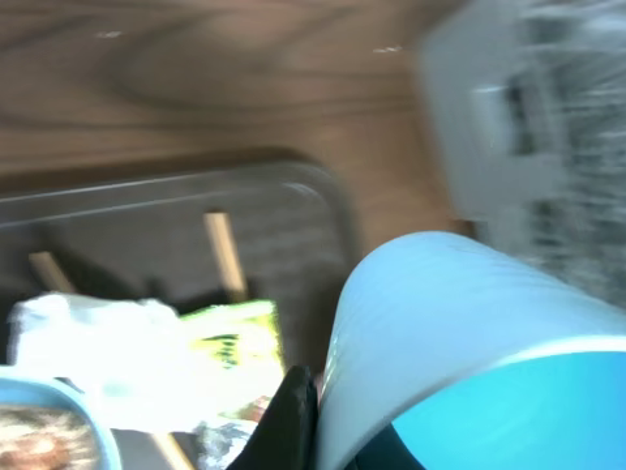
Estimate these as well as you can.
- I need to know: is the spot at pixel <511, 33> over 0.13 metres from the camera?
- yes
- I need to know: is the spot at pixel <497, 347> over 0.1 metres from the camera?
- no
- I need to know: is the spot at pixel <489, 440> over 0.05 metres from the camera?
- yes
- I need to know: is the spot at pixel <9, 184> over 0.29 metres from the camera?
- no
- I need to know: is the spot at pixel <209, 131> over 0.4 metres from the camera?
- no
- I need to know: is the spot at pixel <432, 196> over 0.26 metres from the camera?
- yes
